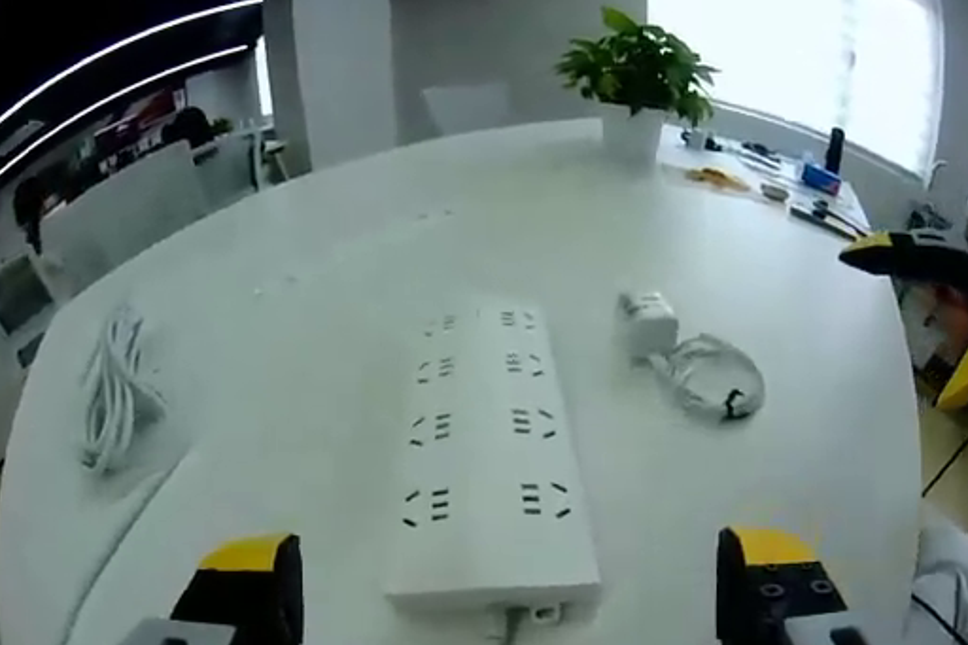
Judging by the image, how wide do you think the white power strip is?
Roughly 8.5cm
